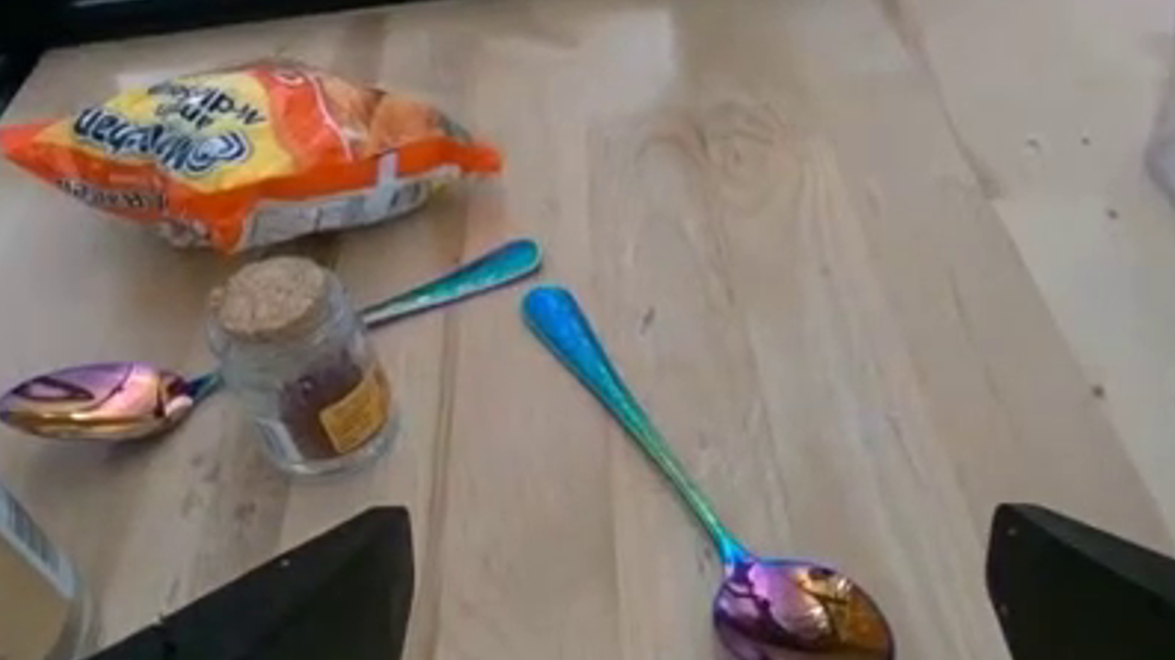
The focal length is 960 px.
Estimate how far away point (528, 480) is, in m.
0.271
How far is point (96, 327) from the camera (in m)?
0.336
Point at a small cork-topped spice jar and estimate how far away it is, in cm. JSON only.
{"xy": [294, 359], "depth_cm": 24.9}
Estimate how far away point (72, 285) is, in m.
0.353
